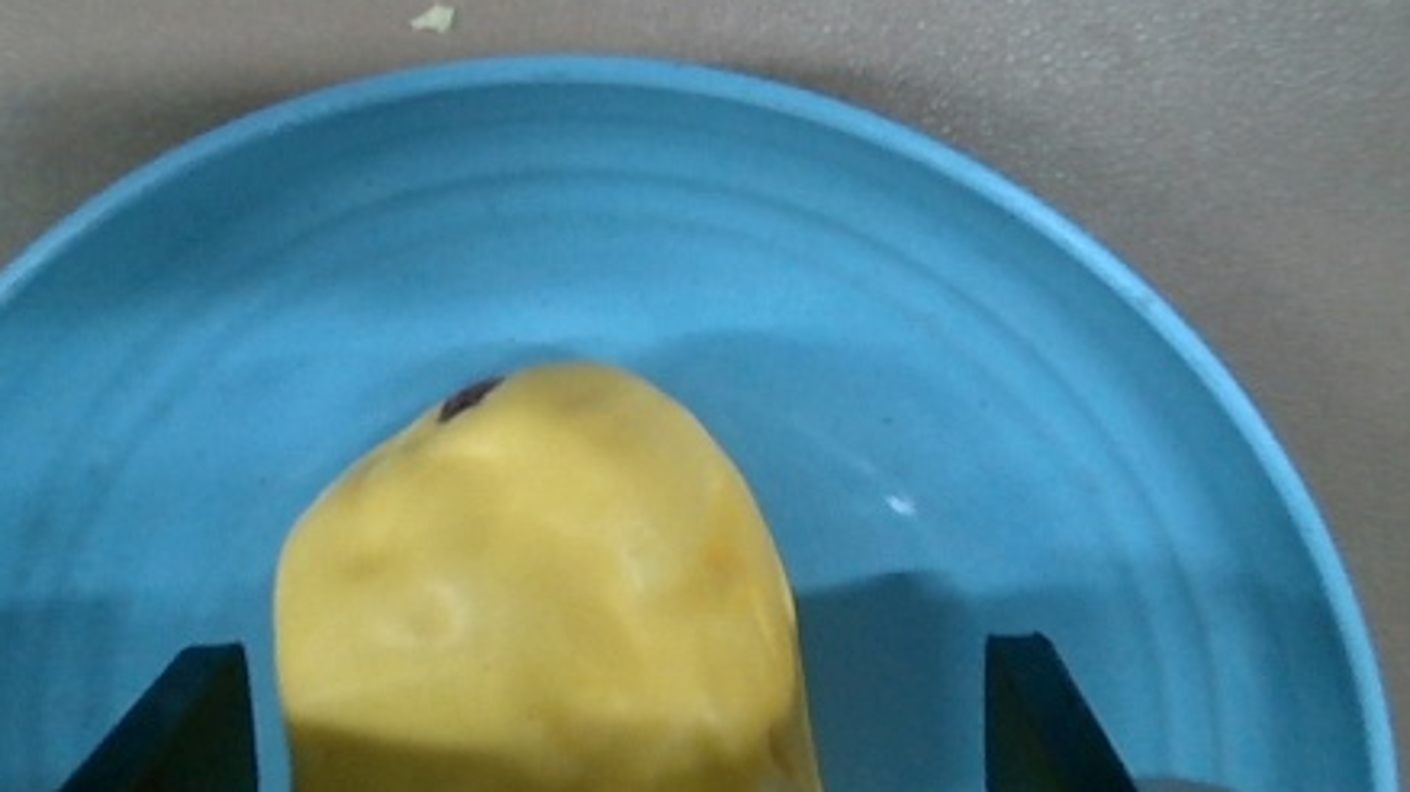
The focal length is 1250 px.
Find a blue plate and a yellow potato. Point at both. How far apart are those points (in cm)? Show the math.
Blue plate: pixel (986, 439), depth: about 15.9 cm
Yellow potato: pixel (535, 613), depth: about 12.9 cm
Offset across the image: about 5.5 cm
Depth offset = 15.9 - 12.9 = 3.0 cm
Total distance = sqrt(offset across the image^2 + depth offset^2) = sqrt(5.5^2 + 3.0^2) = 6.3 cm
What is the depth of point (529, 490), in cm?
13.4
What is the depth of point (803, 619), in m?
0.165
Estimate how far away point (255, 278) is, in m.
0.156
